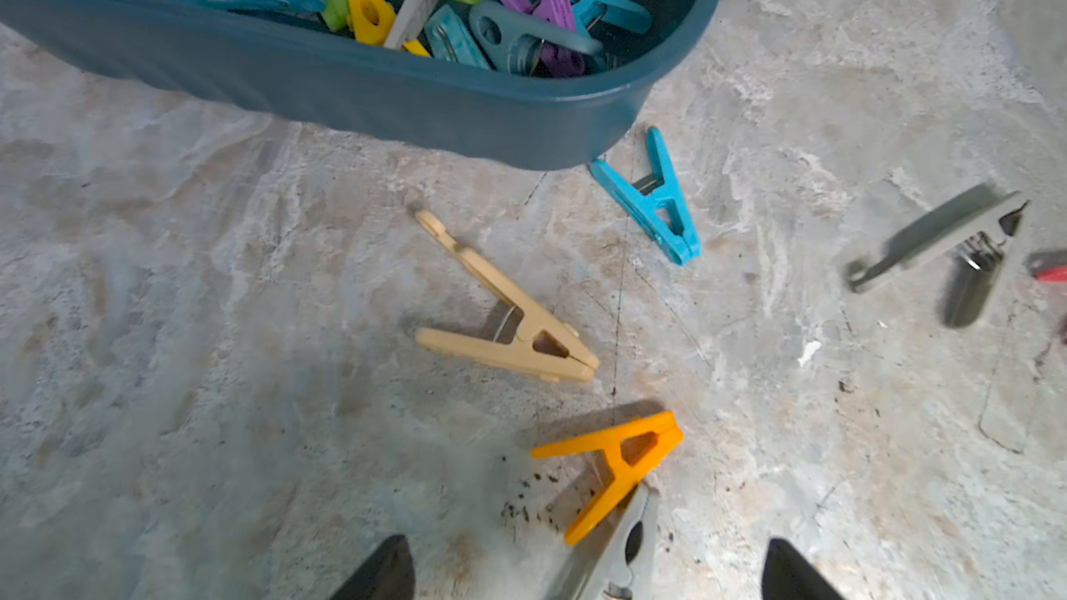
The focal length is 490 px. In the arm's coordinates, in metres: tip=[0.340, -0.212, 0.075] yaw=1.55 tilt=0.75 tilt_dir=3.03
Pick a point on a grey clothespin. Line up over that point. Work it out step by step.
Grey clothespin: at (616, 583)
Spot straight below the gripper: (570, 497)
Offset right in the image: about 0.014 m
Offset up in the image: about -0.024 m
Image right, in the arm's axes = (cos(yaw), sin(yaw)) = (cos(1.55), sin(1.55)) = (0.021, 1.000)
Image up, in the arm's axes = (-sin(yaw), cos(yaw)) = (-1.000, 0.021)
Move = offset right * image right + offset up * image up = 0.014 * (0.021, 1.000) + (-0.024) * (-1.000, 0.021) = (0.024, 0.013) m
Target = tip + move = (0.340, -0.212) + (0.024, 0.013) = (0.364, -0.199) m
Length of the move = sqrt(0.024^2 + 0.013^2) = 0.027 m
Lined up already (within 0.02 m)? 0.027 >= 0.02, so no
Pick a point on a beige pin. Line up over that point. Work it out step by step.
Beige pin: at (534, 328)
Spot straight below the gripper: (570, 497)
Offset right in the image: about -0.013 m
Offset up in the image: about 0.049 m
Image right, in the arm's axes = (cos(yaw), sin(yaw)) = (cos(1.55), sin(1.55)) = (0.021, 1.000)
Image up, in the arm's axes = (-sin(yaw), cos(yaw)) = (-1.000, 0.021)
Move = offset right * image right + offset up * image up = -0.013 * (0.021, 1.000) + 0.049 * (-1.000, 0.021) = (-0.049, -0.012) m
Target = tip + move = (0.340, -0.212) + (-0.049, -0.012) = (0.291, -0.224) m
Length of the move = sqrt((-0.049)^2 + (-0.012)^2) = 0.050 m
Lined up already (within 0.02 m)? 0.050 >= 0.02, so no
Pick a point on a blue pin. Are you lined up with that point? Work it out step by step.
Blue pin: at (656, 200)
Spot straight below the gripper: (570, 497)
Offset right in the image: about 0.029 m
Offset up in the image: about 0.094 m
Image right, in the arm's axes = (cos(yaw), sin(yaw)) = (cos(1.55), sin(1.55)) = (0.021, 1.000)
Image up, in the arm's axes = (-sin(yaw), cos(yaw)) = (-1.000, 0.021)
Move = offset right * image right + offset up * image up = 0.029 * (0.021, 1.000) + 0.094 * (-1.000, 0.021) = (-0.093, 0.031) m
Target = tip + move = (0.340, -0.212) + (-0.093, 0.031) = (0.247, -0.181) m
Length of the move = sqrt((-0.093)^2 + 0.031^2) = 0.098 m
Lined up (within 0.02 m)? 0.098 >= 0.02, so no
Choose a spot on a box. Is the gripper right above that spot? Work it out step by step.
Box: at (322, 80)
Spot straight below the gripper: (570, 497)
Offset right in the image: about -0.071 m
Offset up in the image: about 0.106 m
Image right, in the arm's axes = (cos(yaw), sin(yaw)) = (cos(1.55), sin(1.55)) = (0.021, 1.000)
Image up, in the arm's axes = (-sin(yaw), cos(yaw)) = (-1.000, 0.021)
Move = offset right * image right + offset up * image up = -0.071 * (0.021, 1.000) + 0.106 * (-1.000, 0.021) = (-0.107, -0.069) m
Target = tip + move = (0.340, -0.212) + (-0.107, -0.069) = (0.233, -0.281) m
Length of the move = sqrt((-0.107)^2 + (-0.069)^2) = 0.127 m
Lined up (within 0.02 m)? 0.127 >= 0.02, so no
